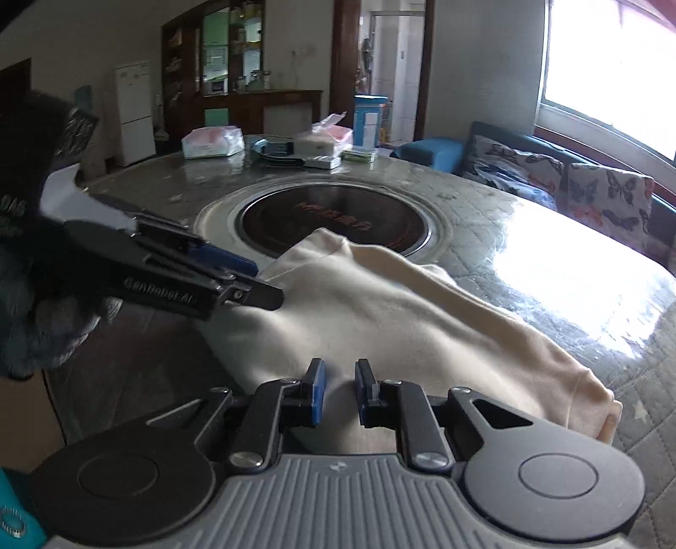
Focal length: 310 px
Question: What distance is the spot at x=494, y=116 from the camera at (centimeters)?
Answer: 166.5 cm.

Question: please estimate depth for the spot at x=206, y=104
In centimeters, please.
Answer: 230.3 cm.

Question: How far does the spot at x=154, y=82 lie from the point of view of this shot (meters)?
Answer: 3.184 m.

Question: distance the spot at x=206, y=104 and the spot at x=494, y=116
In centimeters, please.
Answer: 241.2 cm.

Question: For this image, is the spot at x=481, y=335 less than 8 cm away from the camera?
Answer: No.

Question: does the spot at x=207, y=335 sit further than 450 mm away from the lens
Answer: No.

